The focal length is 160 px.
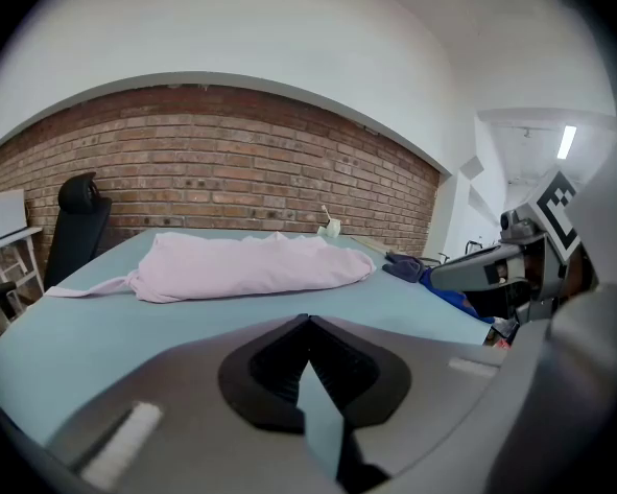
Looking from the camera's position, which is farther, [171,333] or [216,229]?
[216,229]

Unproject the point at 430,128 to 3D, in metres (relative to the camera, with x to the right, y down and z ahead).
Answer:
(0.900, -0.850, 0.807)

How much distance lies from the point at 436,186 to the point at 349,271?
5.139 ft

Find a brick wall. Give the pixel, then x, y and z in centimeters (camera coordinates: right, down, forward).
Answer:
(233, 172), at (-34.2, -33.6, 63.1)

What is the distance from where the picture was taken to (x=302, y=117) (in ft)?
2.135

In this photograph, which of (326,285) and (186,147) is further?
(186,147)

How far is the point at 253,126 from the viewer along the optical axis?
0.591m

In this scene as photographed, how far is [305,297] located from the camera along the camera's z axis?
302 mm

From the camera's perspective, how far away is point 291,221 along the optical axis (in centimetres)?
81.2

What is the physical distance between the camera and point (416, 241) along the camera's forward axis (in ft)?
4.307

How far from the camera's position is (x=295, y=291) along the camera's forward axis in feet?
1.034

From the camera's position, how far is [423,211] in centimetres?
123.4

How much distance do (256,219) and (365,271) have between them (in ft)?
1.870

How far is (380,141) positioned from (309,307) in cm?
108.8

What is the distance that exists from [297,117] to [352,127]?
0.337 m

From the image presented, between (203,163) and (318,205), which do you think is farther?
(318,205)

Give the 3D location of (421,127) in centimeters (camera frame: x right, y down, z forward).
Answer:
(77.4, -80.0, 77.4)

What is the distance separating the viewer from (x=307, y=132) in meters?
0.686
